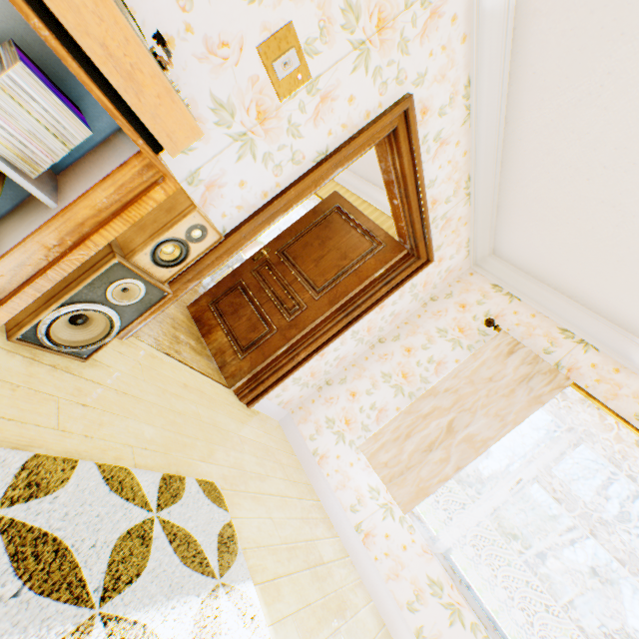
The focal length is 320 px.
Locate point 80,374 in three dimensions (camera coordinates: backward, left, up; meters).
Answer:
(-1.56, 1.17, -0.27)

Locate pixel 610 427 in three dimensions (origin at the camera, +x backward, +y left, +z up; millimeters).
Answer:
(-2654, -2418, -900)

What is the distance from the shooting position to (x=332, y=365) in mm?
3686

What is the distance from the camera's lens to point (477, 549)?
2226 inches

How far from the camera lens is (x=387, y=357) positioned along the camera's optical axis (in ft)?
12.1

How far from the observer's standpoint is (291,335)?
3.19 metres

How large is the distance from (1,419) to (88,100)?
45.9 inches

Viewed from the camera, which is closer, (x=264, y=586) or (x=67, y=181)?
(x=67, y=181)

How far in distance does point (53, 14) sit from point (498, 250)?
3.89 m

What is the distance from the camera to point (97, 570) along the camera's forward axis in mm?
1004

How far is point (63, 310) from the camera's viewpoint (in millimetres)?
1379

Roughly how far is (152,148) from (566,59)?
2405mm

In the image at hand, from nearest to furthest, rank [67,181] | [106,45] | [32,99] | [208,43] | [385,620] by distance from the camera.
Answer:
[106,45] < [32,99] < [67,181] < [208,43] < [385,620]

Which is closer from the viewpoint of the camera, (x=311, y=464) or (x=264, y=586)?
(x=264, y=586)

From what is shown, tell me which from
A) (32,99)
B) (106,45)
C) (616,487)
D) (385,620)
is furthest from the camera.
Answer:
(616,487)

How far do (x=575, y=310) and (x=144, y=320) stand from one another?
3781 mm

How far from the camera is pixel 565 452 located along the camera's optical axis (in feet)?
9.03

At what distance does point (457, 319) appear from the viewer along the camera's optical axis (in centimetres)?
361

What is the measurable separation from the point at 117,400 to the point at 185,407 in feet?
1.89

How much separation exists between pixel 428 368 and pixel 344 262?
4.80 feet

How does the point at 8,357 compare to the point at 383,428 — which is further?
the point at 383,428

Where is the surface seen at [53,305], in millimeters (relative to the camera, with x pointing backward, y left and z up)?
(-1342, 1117, 61)

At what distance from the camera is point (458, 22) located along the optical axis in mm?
1940
